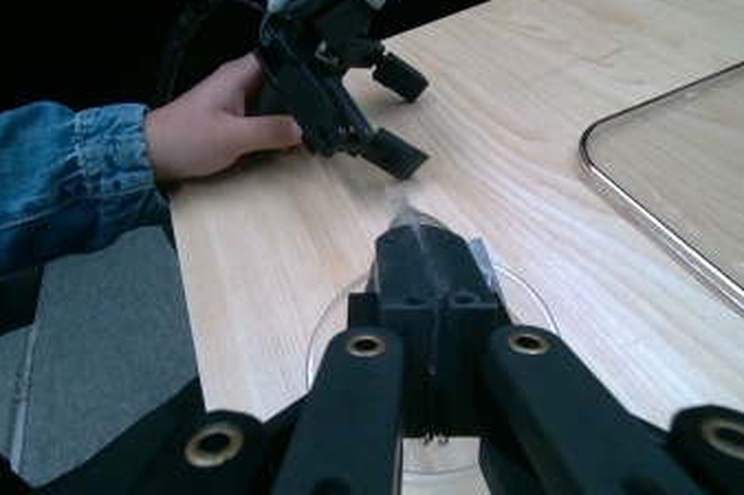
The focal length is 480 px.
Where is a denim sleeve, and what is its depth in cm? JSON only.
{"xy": [34, 185], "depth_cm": 30.4}
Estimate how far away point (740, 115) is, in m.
0.310
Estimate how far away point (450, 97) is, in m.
0.384
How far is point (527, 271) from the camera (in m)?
0.256
